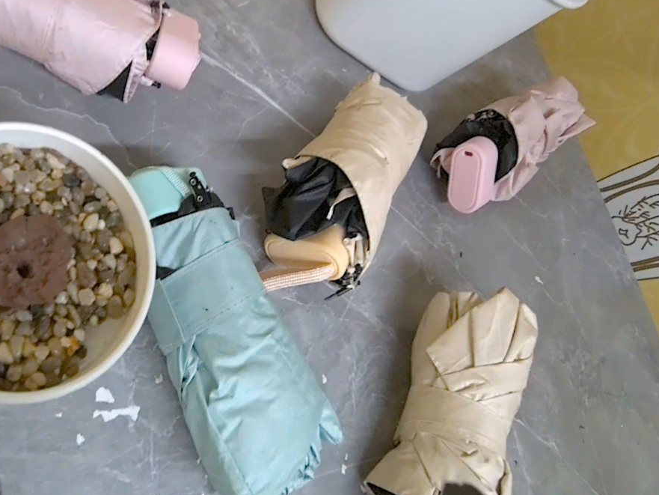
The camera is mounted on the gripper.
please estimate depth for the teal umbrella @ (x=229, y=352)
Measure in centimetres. about 23.5 cm
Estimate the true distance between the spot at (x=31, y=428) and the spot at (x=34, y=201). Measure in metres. about 0.108 m
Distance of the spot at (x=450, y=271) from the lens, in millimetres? about 441 mm
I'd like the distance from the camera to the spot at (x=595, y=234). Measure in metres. about 0.614 m
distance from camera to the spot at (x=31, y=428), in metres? about 0.210 m
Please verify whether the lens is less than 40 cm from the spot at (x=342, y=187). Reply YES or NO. YES
